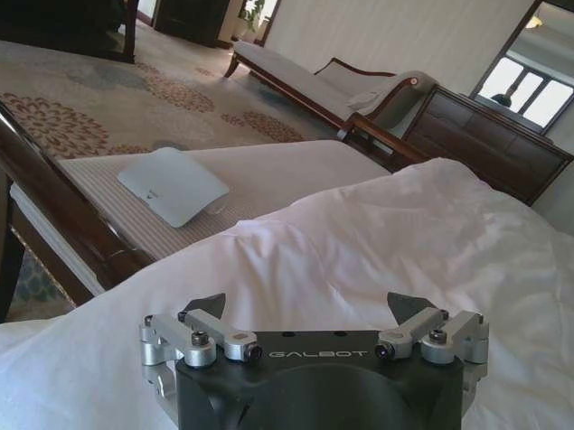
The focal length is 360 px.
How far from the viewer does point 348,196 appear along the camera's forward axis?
656 mm

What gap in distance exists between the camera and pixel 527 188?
2713 mm

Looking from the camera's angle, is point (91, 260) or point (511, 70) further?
point (511, 70)

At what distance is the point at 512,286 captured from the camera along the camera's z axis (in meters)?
0.687

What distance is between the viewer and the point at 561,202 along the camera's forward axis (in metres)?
2.984

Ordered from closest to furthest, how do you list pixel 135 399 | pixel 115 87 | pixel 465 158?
pixel 135 399 < pixel 115 87 < pixel 465 158

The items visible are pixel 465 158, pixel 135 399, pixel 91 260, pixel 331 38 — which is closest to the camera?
pixel 135 399

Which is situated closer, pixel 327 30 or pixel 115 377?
pixel 115 377

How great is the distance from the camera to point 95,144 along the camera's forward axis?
5.338ft

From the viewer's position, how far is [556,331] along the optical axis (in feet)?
1.981

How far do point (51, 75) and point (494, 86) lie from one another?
330.7cm

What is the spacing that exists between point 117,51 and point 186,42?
180.3cm

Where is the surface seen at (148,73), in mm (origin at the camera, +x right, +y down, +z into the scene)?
(-1045, -1071, 2699)

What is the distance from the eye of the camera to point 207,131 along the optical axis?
230.1cm

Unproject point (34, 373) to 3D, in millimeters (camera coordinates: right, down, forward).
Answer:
(-155, 98, 217)

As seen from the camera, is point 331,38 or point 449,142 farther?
point 331,38

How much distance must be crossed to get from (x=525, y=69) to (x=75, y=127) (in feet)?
10.886

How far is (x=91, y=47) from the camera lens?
2449 millimetres

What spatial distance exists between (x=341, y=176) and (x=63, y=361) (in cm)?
119.8

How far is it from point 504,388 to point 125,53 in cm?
298.8

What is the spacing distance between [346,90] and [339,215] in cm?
334.4

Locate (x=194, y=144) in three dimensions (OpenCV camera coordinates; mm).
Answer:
(-537, -414, 2086)

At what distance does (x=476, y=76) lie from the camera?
312.0 cm
